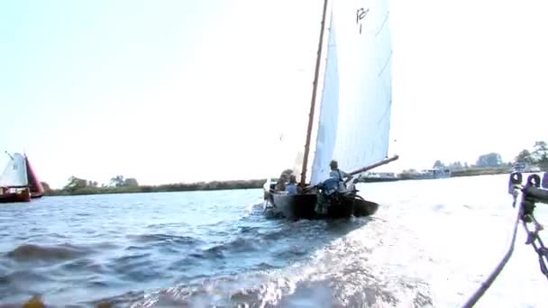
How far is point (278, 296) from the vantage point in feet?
19.2

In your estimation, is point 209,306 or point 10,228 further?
point 10,228

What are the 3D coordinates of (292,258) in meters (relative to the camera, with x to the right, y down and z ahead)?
(0.36, 2.05, 8.71)

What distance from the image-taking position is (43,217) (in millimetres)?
23156

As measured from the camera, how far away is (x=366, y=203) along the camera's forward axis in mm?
16094

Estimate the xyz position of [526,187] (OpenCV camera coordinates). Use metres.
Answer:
(1.67, 0.22, 2.95)

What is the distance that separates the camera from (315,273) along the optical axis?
23.6ft

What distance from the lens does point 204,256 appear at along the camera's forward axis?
9.52 metres

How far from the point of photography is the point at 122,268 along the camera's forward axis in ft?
26.3

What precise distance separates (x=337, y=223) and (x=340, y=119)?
4.59 metres

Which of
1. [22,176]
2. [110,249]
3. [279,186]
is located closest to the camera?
[110,249]

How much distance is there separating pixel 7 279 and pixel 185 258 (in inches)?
126

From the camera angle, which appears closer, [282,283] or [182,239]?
[282,283]

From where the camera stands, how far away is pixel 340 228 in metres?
13.2

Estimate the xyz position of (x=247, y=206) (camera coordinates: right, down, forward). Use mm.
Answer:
(-1785, 3541, 29984)

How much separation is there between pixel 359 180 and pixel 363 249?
9183 mm

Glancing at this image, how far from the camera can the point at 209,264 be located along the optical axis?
8.56 metres

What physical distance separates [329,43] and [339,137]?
433 centimetres

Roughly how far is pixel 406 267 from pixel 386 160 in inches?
364

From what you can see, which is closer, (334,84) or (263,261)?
(263,261)

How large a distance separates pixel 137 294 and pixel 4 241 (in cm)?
787

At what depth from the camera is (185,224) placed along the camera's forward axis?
17516 millimetres

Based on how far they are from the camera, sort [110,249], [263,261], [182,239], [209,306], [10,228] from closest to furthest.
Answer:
[209,306]
[263,261]
[110,249]
[182,239]
[10,228]
